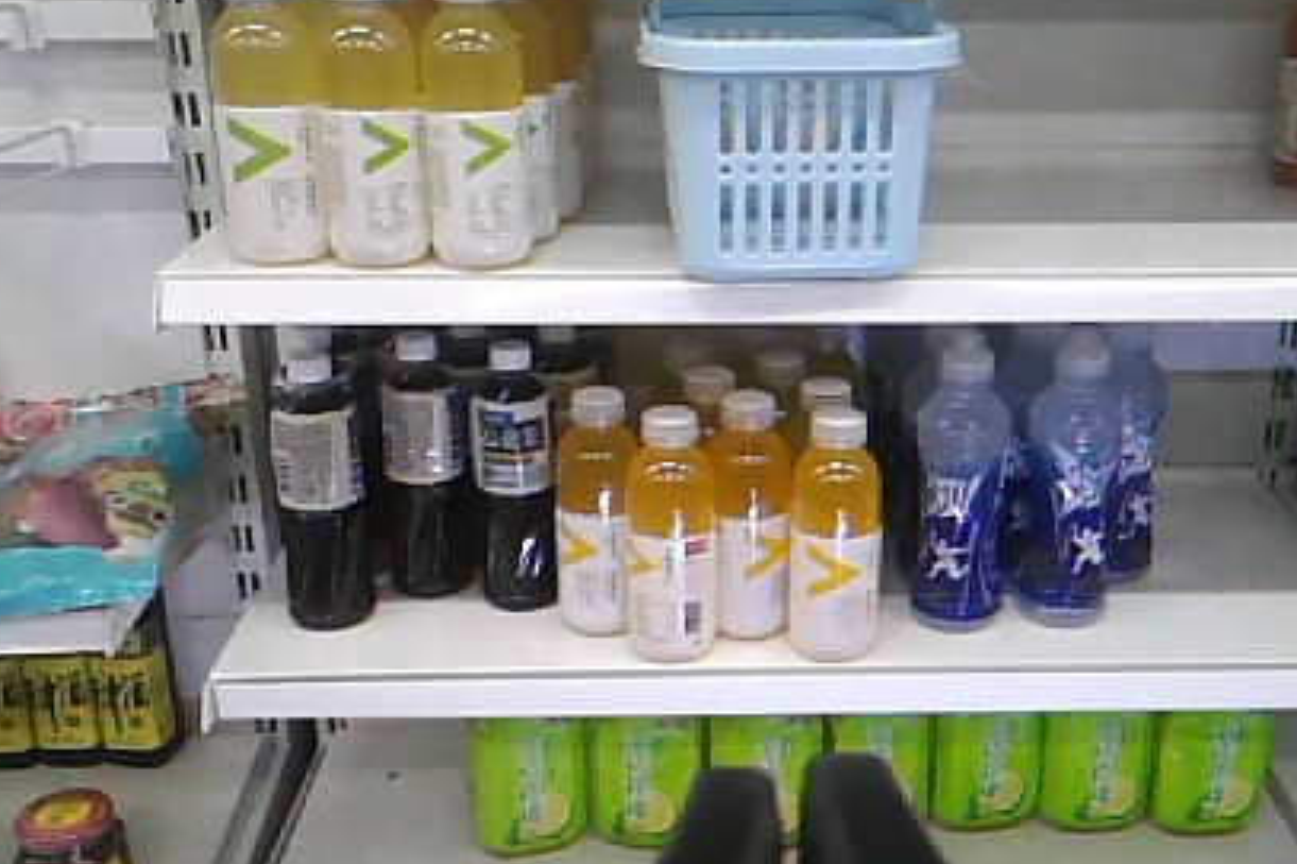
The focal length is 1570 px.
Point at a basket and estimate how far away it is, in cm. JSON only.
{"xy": [798, 78], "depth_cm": 94.7}
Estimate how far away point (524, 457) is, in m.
1.19
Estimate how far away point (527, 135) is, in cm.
103.2
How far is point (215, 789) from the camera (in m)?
1.33
